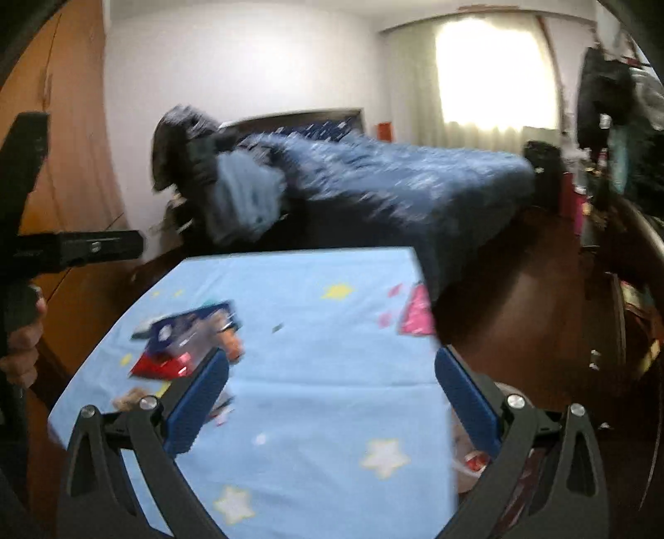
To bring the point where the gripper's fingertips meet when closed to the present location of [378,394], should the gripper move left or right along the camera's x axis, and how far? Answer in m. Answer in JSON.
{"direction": "right", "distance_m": 0.043}

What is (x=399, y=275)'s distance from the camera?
0.412 meters

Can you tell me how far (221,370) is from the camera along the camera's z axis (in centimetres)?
9.9

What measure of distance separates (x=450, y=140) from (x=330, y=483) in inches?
139.60

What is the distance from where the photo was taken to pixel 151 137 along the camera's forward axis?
1.594m

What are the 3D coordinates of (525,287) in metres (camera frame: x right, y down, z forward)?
(1.005, 0.061, 1.064)

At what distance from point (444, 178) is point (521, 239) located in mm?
1295

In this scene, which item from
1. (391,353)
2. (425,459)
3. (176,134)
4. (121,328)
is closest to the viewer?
(425,459)

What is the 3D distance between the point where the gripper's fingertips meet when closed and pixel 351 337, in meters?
0.182

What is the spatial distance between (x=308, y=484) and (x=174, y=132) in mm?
1026

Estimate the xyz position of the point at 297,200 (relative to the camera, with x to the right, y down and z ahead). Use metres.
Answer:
(-0.147, -0.309, 1.002)

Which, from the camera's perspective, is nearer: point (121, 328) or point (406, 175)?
point (121, 328)

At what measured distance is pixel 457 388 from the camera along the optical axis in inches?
3.28

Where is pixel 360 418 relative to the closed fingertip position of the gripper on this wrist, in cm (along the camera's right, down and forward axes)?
(2.3, 9.5, 8.0)

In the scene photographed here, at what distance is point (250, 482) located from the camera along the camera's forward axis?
157 mm

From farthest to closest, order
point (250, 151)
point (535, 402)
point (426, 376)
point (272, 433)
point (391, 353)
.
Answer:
point (250, 151) → point (535, 402) → point (391, 353) → point (426, 376) → point (272, 433)

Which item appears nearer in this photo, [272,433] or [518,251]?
[272,433]

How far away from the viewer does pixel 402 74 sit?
2.666 m

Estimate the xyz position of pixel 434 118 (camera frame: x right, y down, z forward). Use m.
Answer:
(1.338, -2.090, 2.735)

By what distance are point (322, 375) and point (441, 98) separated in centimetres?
357.5

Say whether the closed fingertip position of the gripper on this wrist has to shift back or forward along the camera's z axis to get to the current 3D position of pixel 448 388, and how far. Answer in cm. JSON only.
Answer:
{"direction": "back", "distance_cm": 3.9}

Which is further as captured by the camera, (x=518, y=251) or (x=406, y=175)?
(x=518, y=251)

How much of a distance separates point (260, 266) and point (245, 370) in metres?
0.273

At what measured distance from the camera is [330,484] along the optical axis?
156 mm

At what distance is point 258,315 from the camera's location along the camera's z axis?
36.8 cm

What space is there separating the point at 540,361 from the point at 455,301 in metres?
0.495

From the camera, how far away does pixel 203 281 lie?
487mm
